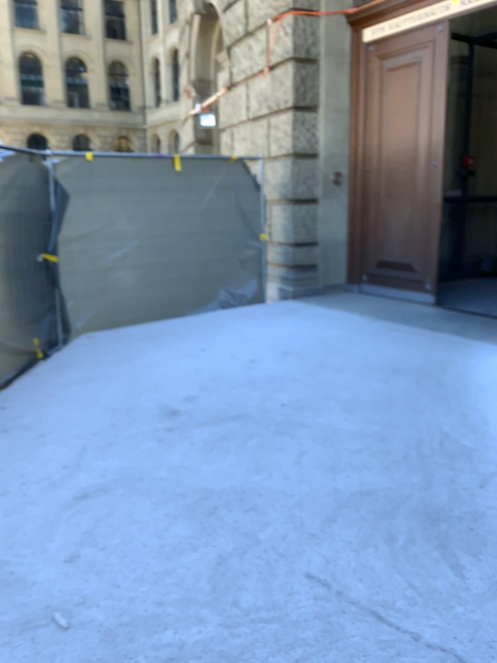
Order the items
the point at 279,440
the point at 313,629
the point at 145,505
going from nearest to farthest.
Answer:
the point at 313,629
the point at 145,505
the point at 279,440

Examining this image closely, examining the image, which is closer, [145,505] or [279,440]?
[145,505]

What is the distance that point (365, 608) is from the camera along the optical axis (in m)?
1.90

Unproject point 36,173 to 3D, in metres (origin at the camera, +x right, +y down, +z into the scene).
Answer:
(-1.88, -1.38, 4.93)

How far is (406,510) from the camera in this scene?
7.89ft

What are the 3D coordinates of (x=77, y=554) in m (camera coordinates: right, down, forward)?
(-0.68, 0.89, 2.20)

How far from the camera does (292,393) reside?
3.73 meters

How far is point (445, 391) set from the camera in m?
3.61

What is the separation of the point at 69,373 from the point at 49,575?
242 cm

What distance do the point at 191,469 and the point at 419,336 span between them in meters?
2.66

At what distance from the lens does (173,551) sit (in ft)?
7.21

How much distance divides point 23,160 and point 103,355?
5.89 ft

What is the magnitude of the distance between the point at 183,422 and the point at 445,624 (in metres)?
1.90

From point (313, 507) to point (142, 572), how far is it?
78cm

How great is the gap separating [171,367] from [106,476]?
5.39ft

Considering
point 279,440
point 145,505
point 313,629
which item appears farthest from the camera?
point 279,440

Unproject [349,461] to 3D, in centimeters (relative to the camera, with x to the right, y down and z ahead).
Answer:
(51, 67, 283)

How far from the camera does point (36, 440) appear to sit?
3188 mm

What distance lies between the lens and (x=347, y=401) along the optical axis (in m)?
3.56

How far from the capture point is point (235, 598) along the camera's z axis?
77.2 inches

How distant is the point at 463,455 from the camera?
2.81 metres

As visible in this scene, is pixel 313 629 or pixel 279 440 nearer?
pixel 313 629
